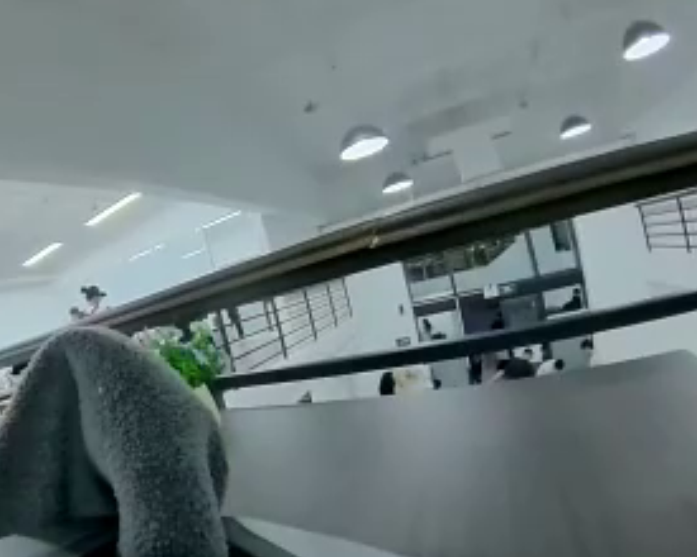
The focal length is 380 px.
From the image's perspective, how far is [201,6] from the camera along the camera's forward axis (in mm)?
2882

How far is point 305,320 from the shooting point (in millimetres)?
6044

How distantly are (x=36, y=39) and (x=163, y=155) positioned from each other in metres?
1.478

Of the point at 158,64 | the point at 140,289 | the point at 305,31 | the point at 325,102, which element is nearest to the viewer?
the point at 158,64

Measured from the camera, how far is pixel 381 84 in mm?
5151

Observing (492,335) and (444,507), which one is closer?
(444,507)

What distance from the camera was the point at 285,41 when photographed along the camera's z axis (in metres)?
3.751

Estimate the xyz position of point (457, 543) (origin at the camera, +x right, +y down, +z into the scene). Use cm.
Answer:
(8.9, 17.4, 24.6)

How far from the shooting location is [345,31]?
4003 mm

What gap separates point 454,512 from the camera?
283 millimetres

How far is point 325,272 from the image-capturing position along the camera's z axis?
72.1 centimetres

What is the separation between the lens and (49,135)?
205.2cm

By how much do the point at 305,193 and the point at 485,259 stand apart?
13.180 ft

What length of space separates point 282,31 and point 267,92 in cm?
84.7

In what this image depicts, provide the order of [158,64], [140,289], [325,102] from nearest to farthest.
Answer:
[158,64] → [325,102] → [140,289]

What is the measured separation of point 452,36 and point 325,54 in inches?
65.83

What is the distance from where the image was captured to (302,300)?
614.9 cm

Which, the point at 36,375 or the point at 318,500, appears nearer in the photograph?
the point at 36,375

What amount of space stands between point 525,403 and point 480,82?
647.3cm

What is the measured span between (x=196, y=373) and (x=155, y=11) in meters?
3.450

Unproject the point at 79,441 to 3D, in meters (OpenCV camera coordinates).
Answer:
(-0.064, 0.041, 0.073)

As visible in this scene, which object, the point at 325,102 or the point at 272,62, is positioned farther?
the point at 325,102

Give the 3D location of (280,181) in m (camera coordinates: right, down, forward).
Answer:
(-0.895, -1.385, 5.447)
